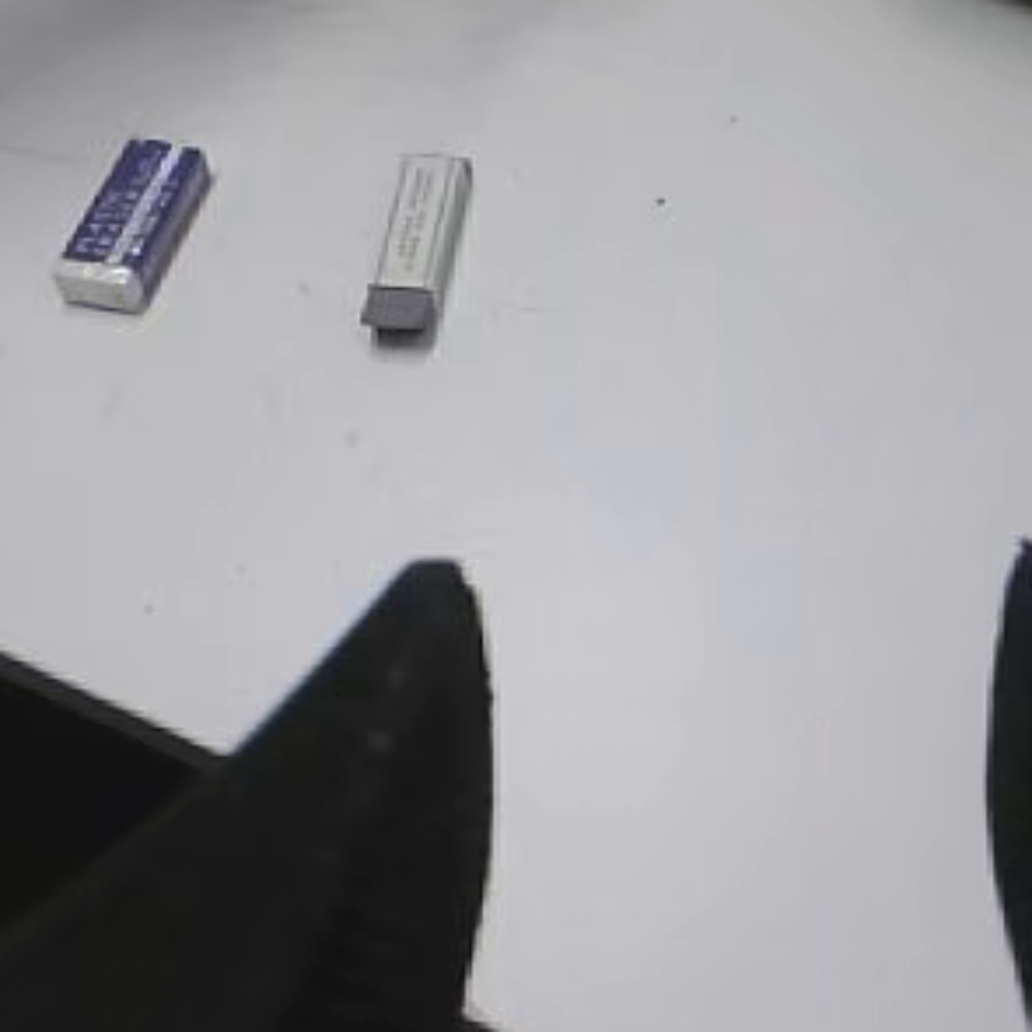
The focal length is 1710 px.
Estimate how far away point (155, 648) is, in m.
0.363
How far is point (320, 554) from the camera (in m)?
0.377
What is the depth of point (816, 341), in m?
0.416
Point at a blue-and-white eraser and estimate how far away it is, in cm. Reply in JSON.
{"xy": [117, 253], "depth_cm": 41.4}
